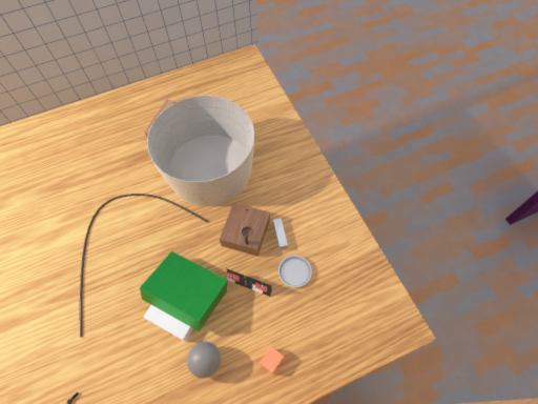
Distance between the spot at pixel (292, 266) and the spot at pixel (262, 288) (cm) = 9 cm
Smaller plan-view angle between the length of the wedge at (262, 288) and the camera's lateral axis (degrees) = 21 degrees
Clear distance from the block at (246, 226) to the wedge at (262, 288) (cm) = 6 cm
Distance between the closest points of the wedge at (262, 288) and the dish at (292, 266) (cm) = 3 cm
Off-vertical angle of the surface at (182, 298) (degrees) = 72 degrees
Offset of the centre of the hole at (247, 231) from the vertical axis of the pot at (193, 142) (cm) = 21 cm
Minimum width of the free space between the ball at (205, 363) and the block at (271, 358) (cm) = 7 cm
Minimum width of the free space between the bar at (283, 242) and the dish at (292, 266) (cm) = 2 cm
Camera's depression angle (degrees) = 62 degrees
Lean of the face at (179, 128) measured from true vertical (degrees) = 7 degrees
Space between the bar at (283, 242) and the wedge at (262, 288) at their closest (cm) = 10 cm
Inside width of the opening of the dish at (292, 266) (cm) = 7 cm
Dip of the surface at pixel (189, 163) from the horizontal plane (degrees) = 0 degrees
